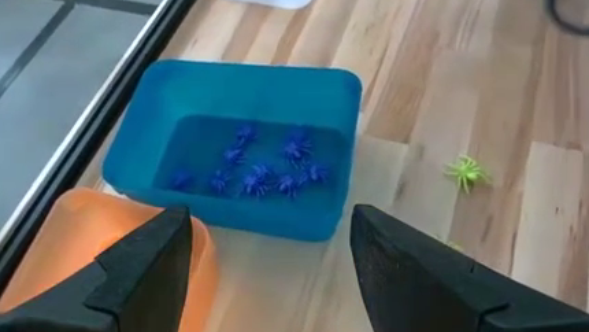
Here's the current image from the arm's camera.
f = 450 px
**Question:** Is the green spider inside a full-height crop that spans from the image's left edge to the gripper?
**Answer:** No

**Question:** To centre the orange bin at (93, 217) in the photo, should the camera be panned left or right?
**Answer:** Left

